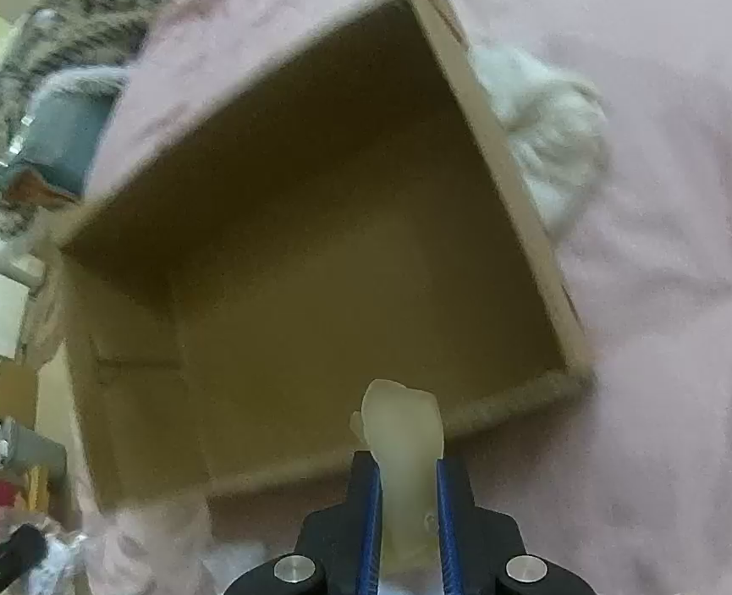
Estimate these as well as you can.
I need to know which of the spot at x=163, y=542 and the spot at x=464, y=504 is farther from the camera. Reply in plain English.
The spot at x=163, y=542 is deeper.

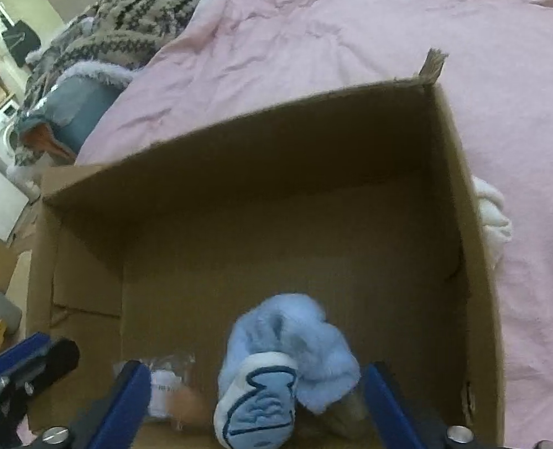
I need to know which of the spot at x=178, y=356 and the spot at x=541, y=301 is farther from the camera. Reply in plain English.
The spot at x=178, y=356 is deeper.

